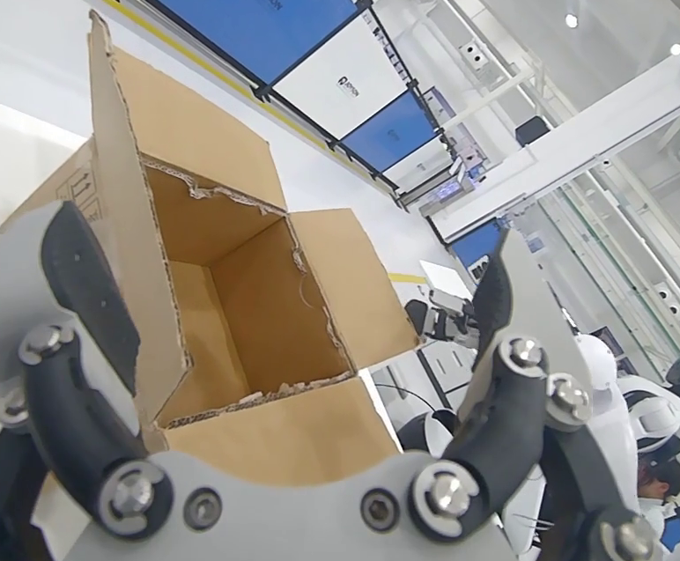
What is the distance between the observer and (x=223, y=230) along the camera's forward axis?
0.554m

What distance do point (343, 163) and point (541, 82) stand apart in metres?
3.588

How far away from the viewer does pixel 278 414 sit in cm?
35.9

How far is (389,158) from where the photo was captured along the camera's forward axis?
4.891 m

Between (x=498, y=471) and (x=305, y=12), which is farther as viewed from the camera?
(x=305, y=12)

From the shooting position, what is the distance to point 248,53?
8.908ft

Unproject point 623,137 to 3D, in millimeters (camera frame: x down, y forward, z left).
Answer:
(-1546, 4656, -3080)

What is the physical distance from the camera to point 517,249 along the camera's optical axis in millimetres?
115

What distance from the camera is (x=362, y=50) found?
125.74 inches

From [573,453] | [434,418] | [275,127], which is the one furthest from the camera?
[275,127]

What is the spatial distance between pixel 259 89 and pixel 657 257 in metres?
5.896

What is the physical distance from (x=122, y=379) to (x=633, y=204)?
7.489 metres

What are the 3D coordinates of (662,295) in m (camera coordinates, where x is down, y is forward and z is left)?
(0.194, 6.176, -4.392)

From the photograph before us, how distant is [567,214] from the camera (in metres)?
6.832

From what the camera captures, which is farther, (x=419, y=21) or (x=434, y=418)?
(x=419, y=21)

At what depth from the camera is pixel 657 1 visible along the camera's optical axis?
451.4 centimetres

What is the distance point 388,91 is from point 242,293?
3.699 meters

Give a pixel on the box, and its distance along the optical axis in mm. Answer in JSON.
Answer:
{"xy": [238, 276], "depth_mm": 621}
